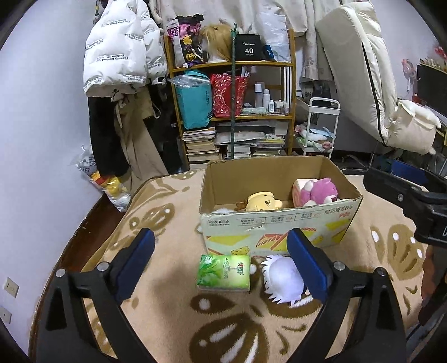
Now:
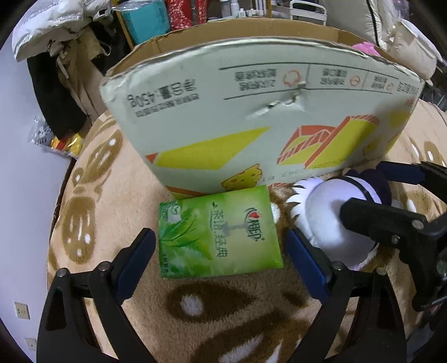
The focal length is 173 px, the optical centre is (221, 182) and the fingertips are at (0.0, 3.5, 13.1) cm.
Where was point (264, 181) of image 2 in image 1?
[250, 253]
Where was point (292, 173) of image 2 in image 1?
[264, 252]
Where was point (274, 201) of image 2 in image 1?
[254, 263]
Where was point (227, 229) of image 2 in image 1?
[229, 268]
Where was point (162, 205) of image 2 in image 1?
[203, 255]
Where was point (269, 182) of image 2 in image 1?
[253, 254]
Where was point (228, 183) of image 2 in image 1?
[234, 252]
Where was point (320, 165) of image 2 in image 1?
[279, 249]
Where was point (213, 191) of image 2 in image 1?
[227, 253]
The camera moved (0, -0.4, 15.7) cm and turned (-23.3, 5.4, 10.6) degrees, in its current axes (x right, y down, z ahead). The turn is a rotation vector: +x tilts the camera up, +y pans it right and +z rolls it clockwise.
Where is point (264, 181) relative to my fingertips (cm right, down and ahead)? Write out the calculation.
In image 1: (250, 253)
Lens distortion: too large to triangulate
Depth ≈ 12.0 cm
Right of the camera = (x − centre x) × depth ÷ focal length = (264 − 221) × 12.0 ÷ 173 = 3.0 cm
Down from the camera = (y − centre y) × depth ÷ focal length = (181 − 182) × 12.0 ÷ 173 = -0.1 cm
Offset = (right, down, depth) − fingertips = (3.0, -0.1, 12.0) − (0.0, 3.5, 13.1) = (3.0, -3.6, -1.1) cm
Is that point where the fingertips would close? no
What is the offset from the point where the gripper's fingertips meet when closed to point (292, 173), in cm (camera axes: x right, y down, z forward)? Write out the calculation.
In image 1: (264, 252)
Lens distortion: too large to triangulate
Depth ≈ 11.8 cm
Right of the camera ≈ 5.2 cm
Down from the camera ≈ -0.6 cm
Offset = (right, down, depth) − fingertips = (5.2, -0.6, 11.8) − (0.0, 3.5, 13.1) = (5.2, -4.1, -1.3) cm
Is that point where the fingertips would close? no
